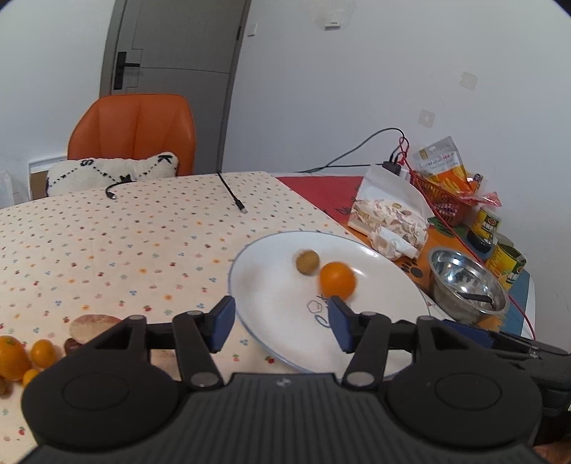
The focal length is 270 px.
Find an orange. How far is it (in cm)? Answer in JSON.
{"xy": [338, 279], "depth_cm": 25.9}
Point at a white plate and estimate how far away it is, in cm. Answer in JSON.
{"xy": [280, 306], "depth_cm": 25.8}
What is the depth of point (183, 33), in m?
1.164
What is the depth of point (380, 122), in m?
0.845
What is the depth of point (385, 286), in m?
0.293
